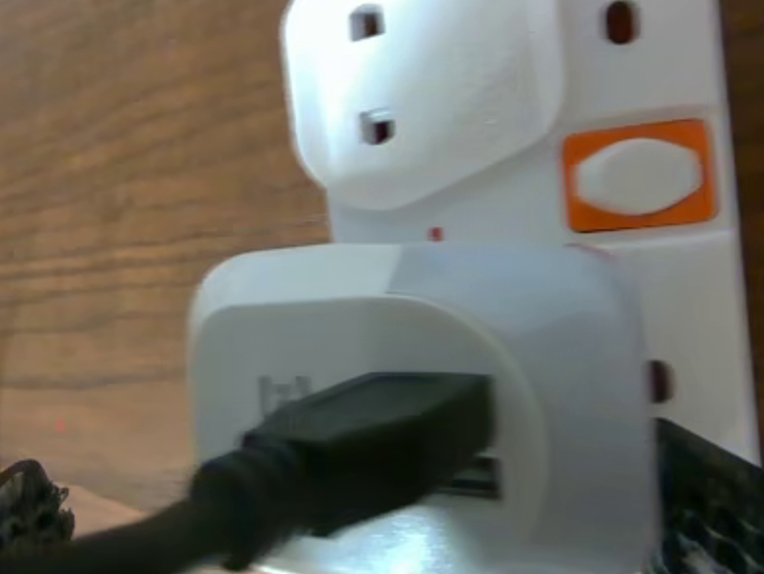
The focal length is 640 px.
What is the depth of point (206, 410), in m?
0.097
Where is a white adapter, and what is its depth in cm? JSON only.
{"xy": [508, 98], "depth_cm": 10.0}
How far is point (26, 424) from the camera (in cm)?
20.8
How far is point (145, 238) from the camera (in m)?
0.177
